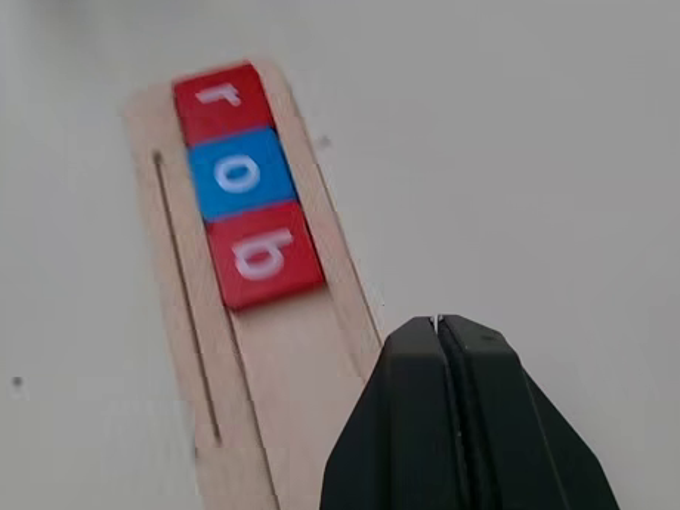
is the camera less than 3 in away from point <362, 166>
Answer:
no
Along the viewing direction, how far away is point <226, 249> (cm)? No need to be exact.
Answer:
approx. 18 cm
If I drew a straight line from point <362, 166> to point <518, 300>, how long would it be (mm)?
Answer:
approx. 68 mm
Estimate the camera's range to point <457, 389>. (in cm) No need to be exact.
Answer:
approx. 7 cm
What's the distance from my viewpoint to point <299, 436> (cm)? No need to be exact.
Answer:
approx. 16 cm
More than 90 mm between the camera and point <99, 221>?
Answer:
yes
